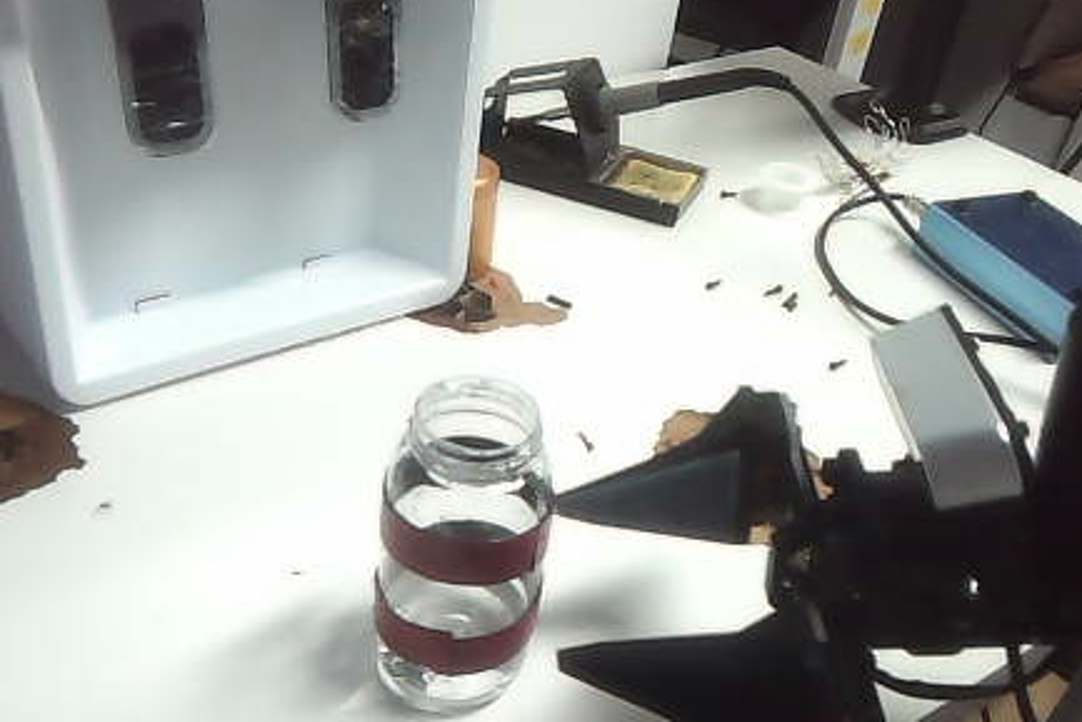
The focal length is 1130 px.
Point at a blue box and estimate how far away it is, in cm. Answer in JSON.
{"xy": [1043, 251], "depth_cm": 73.0}
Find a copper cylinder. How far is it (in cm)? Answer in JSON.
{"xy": [486, 213], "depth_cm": 70.0}
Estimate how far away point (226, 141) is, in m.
0.594
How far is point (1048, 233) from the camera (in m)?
0.754
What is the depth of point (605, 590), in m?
0.516
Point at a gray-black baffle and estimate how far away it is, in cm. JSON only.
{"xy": [361, 36], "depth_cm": 54.8}
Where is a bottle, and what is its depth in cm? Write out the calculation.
Location: (461, 548)
Opposite edges: (380, 539), (544, 550)
Span in the image = sqrt((544 - 380)^2 + (550 - 539)^2) = 164 px
Actual span: about 6.0 cm
Depth = focal length * actual span / span in the image = 1130 * 6.0 / 164 = 41.3 cm
